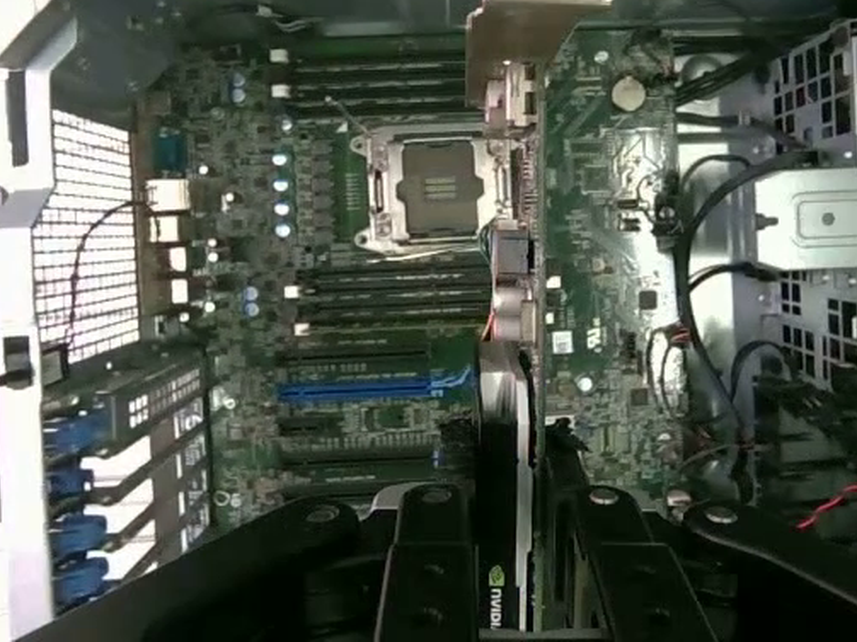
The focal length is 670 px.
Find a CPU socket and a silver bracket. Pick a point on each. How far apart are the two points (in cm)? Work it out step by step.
CPU socket: at (438, 177), depth ~ 39.3 cm
Silver bracket: at (825, 220), depth ~ 32.3 cm
Offset in the image plane ~ 19.3 cm
Depth offset = 39.3 - 32.3 = 7.0 cm
Total distance = sqrt(offset in the image plane**2 + depth offset**2) = sqrt(19.3**2 + 7.0**2) = 20.5 cm
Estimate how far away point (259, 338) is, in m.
0.393
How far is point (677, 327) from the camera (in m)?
0.398
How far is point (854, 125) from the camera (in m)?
0.328
